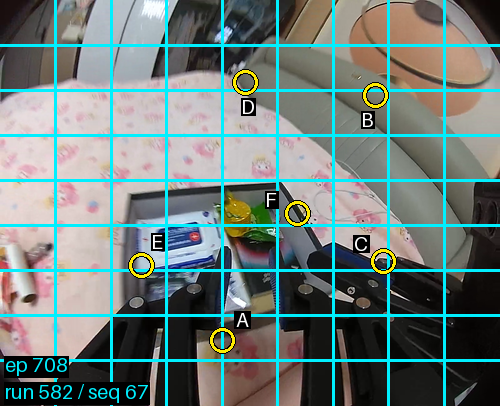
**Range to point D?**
Roughly 1046 mm

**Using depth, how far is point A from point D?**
Roughly 1269 mm

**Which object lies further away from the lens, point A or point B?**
Point B

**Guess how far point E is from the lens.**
Roughly 254 mm

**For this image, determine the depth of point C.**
Roughly 117 mm

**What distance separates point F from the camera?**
Roughly 343 mm

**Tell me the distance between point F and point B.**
Roughly 624 mm

